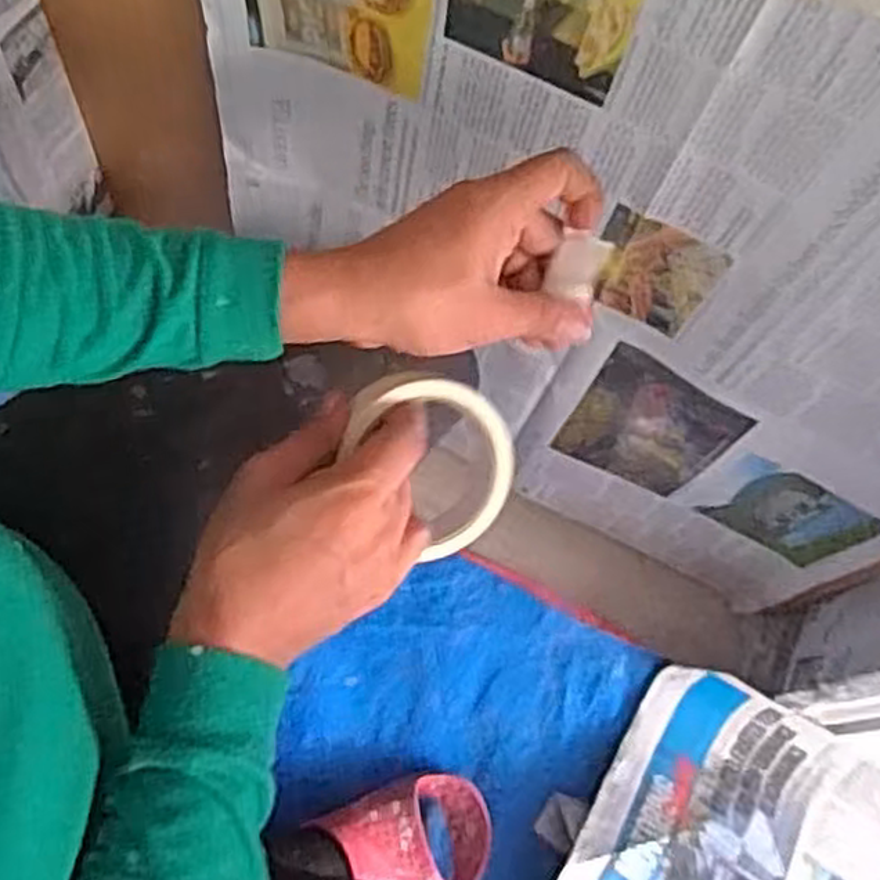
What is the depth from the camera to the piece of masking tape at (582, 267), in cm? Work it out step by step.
Opposite edges: (591, 233), (563, 299)
Physical span parallel to the image plane ≈ 3.6 cm
Span in pixels = √((591 − 563)² + (299 − 233)²) = 72 px
Focal length ≈ 960 px
Distance = focal length × physical span ÷ span in pixels = 960 × 3.6 ÷ 72 = 48.0 cm
